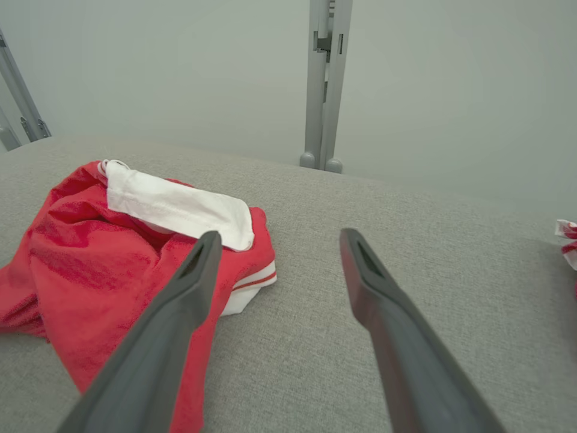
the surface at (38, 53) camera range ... 82.7 cm
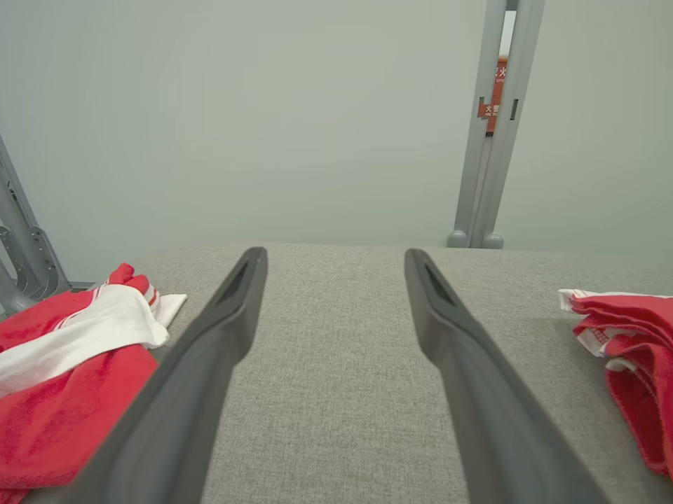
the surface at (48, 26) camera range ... 56.2 cm
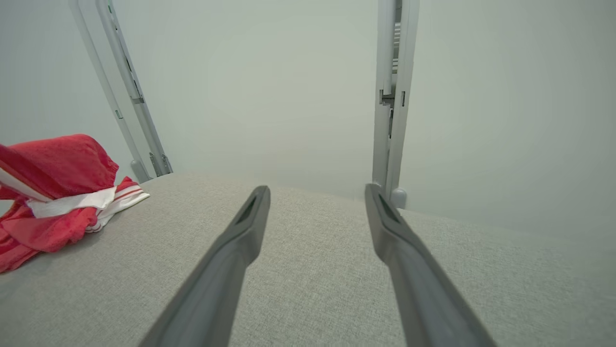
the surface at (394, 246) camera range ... 8.0 cm
